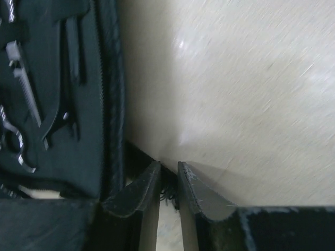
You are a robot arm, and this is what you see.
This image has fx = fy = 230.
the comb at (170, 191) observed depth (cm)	15.5
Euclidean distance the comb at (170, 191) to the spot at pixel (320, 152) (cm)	9.2
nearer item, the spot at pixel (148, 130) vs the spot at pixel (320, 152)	spot at pixel (320, 152)
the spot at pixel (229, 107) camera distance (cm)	13.4
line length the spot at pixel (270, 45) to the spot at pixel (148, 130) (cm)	9.0
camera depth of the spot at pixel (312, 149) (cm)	12.0
